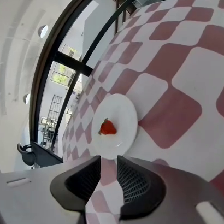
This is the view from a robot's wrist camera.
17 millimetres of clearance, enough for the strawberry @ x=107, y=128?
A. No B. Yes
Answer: A. No
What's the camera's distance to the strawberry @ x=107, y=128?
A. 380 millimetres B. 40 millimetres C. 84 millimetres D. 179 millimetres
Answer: D. 179 millimetres
